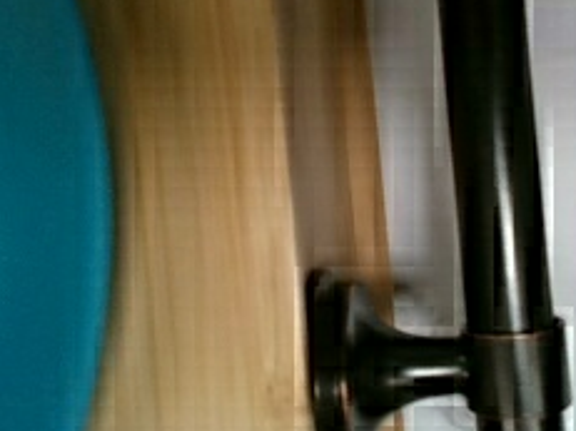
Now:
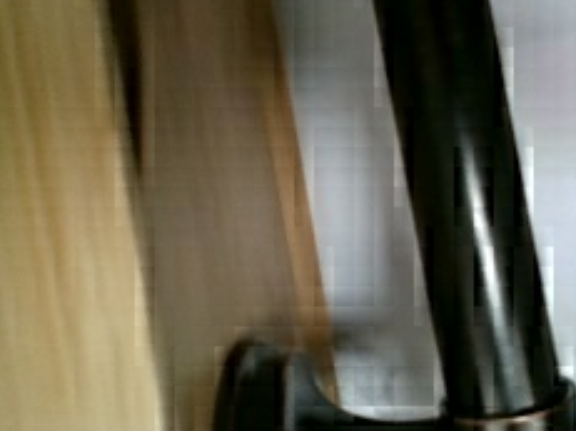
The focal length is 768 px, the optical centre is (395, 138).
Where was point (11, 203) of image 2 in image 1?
[211, 147]
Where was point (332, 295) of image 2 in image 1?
[396, 253]
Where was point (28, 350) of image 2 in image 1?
[215, 243]
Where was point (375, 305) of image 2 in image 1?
[424, 265]
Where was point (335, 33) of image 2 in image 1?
[414, 40]
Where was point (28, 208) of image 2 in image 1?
[222, 151]
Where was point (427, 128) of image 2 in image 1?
[484, 120]
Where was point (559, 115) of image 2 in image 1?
out of view
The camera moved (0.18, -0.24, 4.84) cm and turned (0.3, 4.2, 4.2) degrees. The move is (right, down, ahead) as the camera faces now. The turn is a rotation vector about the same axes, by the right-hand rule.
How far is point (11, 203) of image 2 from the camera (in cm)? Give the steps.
Match in image 1: (211, 147)
Lens distortion: small
Without the rotation = (211, 147) rotated by (-0.3, -4.2, -4.2) degrees = (152, 167)
Shift in x = 152 - 11 = 141 px
Pixels from centre = 152 - 395 = -243 px
Depth = (focal length * move right - pixels from centre * move ahead) / shift = (768 * 0.18 - (-243) * 4.84) / 141 = (138.24 - (-1176.12)) / 141 = 1314.36 / 141 = 9.3 cm
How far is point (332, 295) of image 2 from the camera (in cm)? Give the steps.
Match in image 1: (396, 253)
Lens distortion: small
Without the rotation = (396, 253) rotated by (-0.3, -4.2, -4.2) degrees = (348, 259)
Shift in y = 259 - 295 = -36 px
Pixels from centre = 259 - 138 = 121 px
Depth = (focal length * move down - pixels from centre * move ahead) / shift = (768 * (-0.24) - 121 * 4.84) / (-36) = (-184.32 - 585.64) / (-36) = -769.96 / (-36) = 21.4 cm
